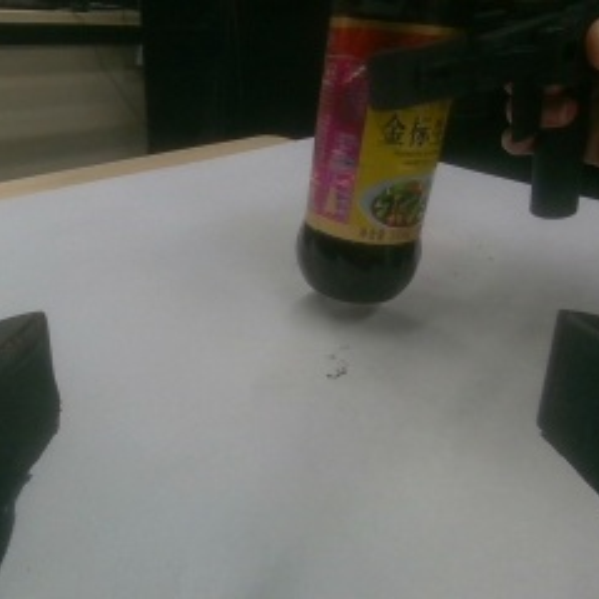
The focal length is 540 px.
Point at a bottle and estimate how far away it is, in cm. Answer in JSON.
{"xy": [378, 146], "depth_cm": 24.6}
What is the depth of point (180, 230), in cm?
40.0
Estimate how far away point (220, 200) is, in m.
0.464
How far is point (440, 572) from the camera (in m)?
0.173
